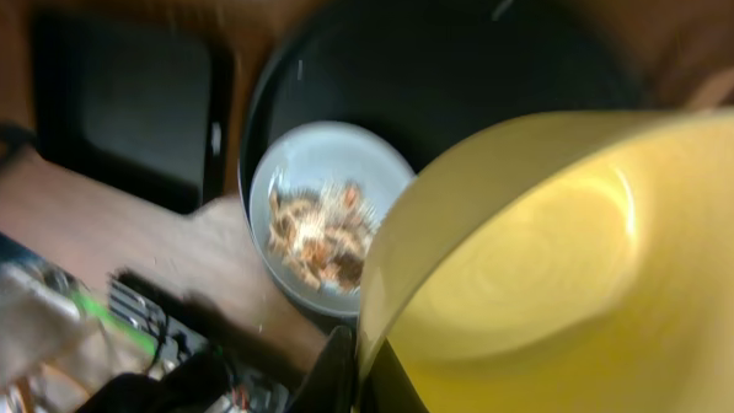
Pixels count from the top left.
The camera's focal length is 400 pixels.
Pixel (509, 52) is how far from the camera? 31.5 centimeters
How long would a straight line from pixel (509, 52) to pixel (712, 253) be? 22.4 centimeters
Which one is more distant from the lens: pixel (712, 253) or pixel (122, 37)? Pixel (122, 37)
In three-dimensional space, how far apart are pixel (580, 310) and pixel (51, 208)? 70.1 centimeters
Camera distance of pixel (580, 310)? 16.6 centimeters
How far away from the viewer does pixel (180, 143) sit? 45.9 centimeters
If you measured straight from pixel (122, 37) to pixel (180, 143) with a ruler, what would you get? 14.1 centimeters
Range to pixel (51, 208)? 58.2 centimeters
